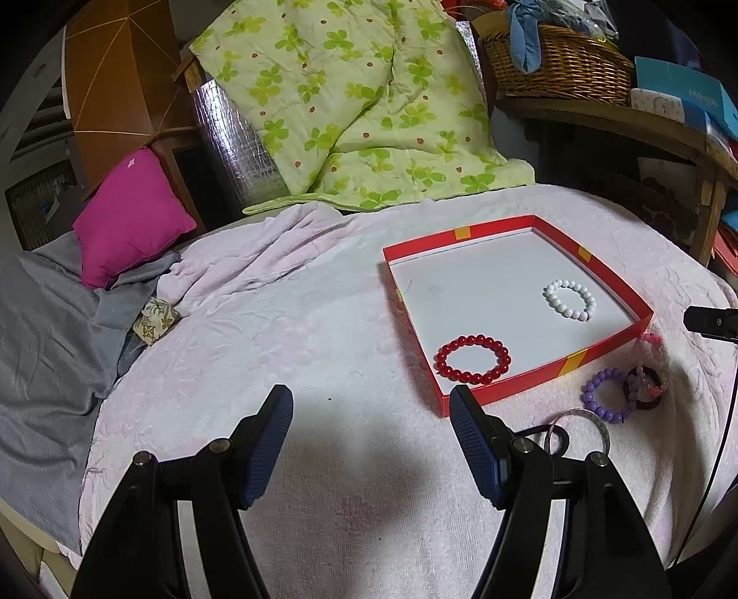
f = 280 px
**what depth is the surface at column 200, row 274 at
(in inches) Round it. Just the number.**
21

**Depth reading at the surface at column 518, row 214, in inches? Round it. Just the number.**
19

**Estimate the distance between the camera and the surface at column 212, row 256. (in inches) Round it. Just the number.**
22

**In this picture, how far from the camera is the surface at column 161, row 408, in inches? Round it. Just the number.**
12

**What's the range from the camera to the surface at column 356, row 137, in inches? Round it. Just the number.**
29

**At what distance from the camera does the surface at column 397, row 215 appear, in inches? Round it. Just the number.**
23

